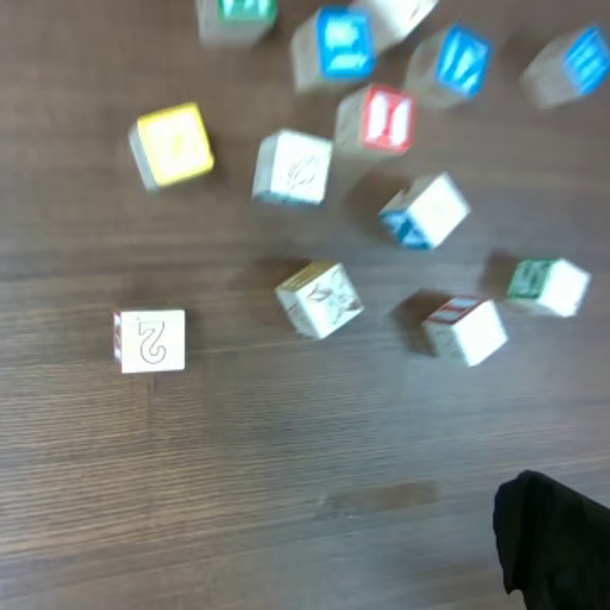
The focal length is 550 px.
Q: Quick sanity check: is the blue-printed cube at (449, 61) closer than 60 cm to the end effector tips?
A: yes
